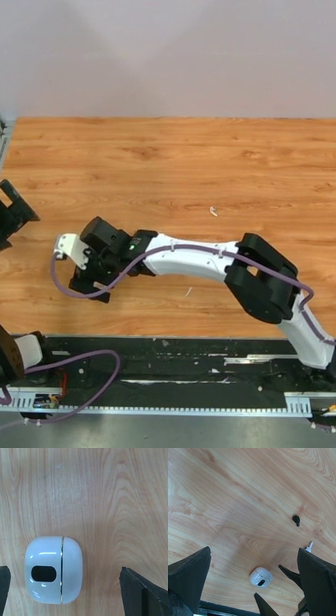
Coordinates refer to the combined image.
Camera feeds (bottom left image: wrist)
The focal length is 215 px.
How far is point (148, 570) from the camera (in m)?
0.181
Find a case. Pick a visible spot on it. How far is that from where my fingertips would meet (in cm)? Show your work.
Where the fingertips would meet: pixel (62, 572), depth ≈ 14.9 cm
Case: pixel (53, 569), depth ≈ 15.9 cm
Forward = object depth - fingertip depth = 15.9 - 14.9 = 1.0 cm
Right of the fingertips ≈ -0.7 cm
Down from the fingertips ≈ -0.1 cm
Straight-line distance = √(forward² + right² + down²) = √(1.0² + (-0.7)² + (-0.1)²) = 1.2 cm
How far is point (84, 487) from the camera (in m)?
0.173
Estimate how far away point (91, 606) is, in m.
0.187
